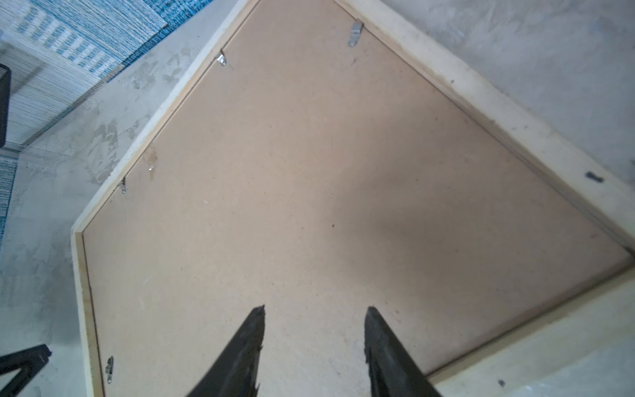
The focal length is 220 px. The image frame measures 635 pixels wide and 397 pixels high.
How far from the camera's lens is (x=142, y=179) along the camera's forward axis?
0.29 meters

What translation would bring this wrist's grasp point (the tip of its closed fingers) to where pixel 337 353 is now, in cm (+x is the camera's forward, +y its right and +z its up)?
(5.7, 1.7, -5.0)

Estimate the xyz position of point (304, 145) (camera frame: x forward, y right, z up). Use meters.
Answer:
(0.188, -0.008, 0.040)

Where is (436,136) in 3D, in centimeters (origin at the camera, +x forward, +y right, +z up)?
(14.5, 8.0, 3.6)

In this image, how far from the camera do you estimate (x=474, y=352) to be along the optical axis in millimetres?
121

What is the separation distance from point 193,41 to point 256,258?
27.5cm

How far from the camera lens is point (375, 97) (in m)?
0.17

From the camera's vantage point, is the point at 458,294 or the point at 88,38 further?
the point at 88,38

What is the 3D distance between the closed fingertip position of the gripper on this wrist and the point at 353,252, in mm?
70

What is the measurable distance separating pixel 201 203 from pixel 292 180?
108mm

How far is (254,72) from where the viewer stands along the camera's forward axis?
0.23 meters

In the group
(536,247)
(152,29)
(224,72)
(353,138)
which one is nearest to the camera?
(536,247)

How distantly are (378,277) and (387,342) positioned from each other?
0.08 metres

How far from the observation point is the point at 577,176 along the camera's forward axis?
0.373 ft

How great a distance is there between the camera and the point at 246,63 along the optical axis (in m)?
0.24

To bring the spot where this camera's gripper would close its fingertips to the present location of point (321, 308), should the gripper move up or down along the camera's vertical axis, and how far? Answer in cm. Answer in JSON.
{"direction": "down", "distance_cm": 2.5}

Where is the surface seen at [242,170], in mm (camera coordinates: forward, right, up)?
(214, -68, 23)

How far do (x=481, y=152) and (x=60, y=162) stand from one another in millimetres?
653

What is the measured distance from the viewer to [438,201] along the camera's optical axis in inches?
5.47

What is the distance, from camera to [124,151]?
0.32 m

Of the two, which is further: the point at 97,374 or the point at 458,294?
the point at 97,374

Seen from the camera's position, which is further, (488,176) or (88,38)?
(88,38)

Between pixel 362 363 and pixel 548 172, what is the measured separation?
14.8cm

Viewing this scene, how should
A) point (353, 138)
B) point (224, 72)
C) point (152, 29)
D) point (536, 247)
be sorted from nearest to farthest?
point (536, 247), point (353, 138), point (224, 72), point (152, 29)

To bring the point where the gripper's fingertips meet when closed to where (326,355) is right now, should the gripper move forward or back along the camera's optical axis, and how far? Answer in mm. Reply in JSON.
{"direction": "forward", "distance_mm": 59}

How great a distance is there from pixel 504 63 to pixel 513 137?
45 millimetres

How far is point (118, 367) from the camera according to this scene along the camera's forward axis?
250 millimetres
